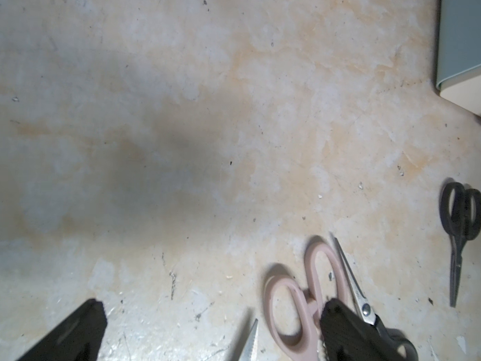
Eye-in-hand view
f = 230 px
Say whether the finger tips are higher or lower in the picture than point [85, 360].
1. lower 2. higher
2
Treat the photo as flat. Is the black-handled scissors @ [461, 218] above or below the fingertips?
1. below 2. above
2
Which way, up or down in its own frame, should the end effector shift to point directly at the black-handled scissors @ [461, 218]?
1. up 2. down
2
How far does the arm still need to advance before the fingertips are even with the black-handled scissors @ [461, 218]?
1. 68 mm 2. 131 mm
2
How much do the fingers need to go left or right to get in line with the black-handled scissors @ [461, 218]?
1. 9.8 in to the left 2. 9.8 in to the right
2
